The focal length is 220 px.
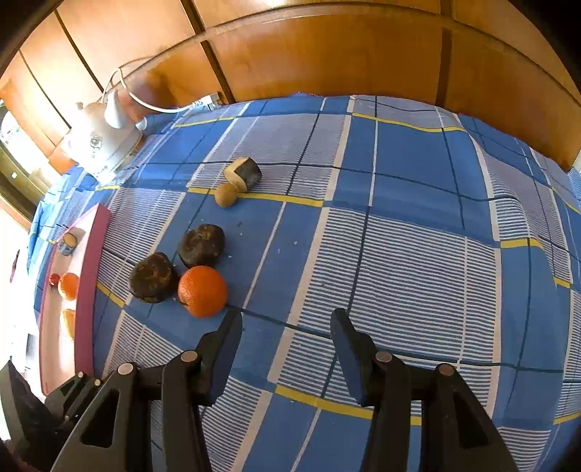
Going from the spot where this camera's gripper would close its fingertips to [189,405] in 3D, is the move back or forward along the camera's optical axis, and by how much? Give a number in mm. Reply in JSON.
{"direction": "back", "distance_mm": 80}

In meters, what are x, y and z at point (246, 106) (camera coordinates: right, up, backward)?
(-0.068, 0.249, -0.315)

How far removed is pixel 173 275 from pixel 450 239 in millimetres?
247

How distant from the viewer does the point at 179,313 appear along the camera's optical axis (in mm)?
177

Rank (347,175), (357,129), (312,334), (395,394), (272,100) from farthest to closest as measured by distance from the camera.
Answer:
1. (272,100)
2. (357,129)
3. (347,175)
4. (312,334)
5. (395,394)

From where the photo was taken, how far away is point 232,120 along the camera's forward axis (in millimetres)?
304

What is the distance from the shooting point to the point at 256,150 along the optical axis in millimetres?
252

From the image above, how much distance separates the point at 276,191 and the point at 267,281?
0.304ft

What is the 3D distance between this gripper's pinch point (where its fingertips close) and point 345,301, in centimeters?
4.9

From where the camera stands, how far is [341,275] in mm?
164

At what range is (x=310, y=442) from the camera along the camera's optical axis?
11.1cm

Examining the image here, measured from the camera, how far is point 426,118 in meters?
0.22

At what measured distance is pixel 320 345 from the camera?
0.14m

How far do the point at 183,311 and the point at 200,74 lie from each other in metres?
0.43

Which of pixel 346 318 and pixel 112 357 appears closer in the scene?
pixel 346 318

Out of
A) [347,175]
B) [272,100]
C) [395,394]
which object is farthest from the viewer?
[272,100]

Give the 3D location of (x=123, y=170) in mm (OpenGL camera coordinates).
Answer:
(-327, 166, -337)

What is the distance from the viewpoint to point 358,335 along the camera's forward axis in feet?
0.29

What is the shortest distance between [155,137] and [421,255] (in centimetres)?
50.7

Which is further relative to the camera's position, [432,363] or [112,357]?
[112,357]

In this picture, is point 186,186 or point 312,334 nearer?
point 312,334

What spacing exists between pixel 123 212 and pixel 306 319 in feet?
0.99

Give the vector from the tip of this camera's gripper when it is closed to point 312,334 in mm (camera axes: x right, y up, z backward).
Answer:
(17, -21, -20)

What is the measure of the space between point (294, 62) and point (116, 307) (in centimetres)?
43.2

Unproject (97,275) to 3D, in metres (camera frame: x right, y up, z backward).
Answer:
(-0.257, -0.030, -0.222)

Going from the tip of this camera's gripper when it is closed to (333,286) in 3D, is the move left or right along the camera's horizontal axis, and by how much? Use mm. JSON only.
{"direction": "right", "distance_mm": 34}

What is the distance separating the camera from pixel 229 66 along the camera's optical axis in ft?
0.95
